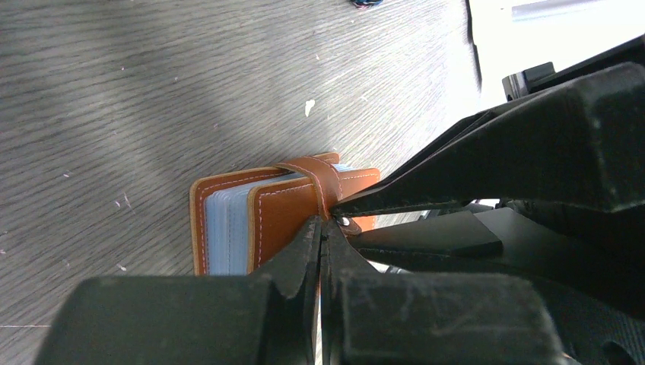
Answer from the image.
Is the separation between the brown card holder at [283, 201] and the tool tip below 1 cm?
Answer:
no
